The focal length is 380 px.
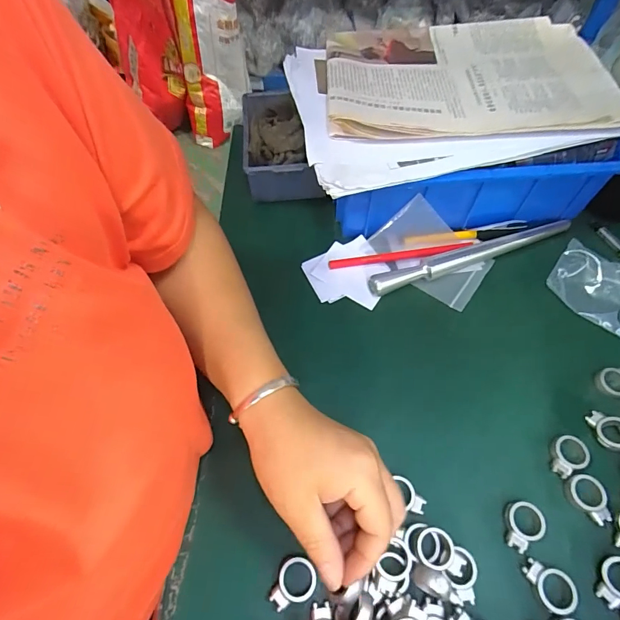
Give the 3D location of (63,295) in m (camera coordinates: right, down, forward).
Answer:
(-0.098, -0.006, 0.152)

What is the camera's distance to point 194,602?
263 millimetres

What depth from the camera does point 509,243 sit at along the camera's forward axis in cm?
40.6

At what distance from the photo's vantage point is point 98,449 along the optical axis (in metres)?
0.176

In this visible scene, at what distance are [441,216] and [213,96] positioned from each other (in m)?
1.676

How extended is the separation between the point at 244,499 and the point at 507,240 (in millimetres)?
360

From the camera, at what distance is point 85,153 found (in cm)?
16.6

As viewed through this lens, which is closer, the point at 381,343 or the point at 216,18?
the point at 381,343

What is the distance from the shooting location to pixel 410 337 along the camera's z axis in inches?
14.52

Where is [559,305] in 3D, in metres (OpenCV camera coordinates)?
(0.250, -0.005, 0.382)

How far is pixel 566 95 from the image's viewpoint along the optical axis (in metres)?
0.376

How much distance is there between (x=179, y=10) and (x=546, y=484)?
1.993 m

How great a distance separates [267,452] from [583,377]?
296 millimetres

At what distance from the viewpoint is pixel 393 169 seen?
36.1 centimetres

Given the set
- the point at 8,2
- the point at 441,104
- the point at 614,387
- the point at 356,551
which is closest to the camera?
the point at 8,2

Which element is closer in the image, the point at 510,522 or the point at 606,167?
the point at 510,522

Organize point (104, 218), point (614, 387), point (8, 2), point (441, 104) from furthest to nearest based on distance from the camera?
1. point (441, 104)
2. point (614, 387)
3. point (104, 218)
4. point (8, 2)

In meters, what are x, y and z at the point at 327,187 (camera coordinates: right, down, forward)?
(0.016, -0.111, 0.346)

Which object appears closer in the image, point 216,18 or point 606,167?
point 606,167

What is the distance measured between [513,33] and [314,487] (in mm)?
529

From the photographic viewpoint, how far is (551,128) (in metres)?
0.359

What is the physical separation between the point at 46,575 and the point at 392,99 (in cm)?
44.2

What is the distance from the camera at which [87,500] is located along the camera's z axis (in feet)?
0.570
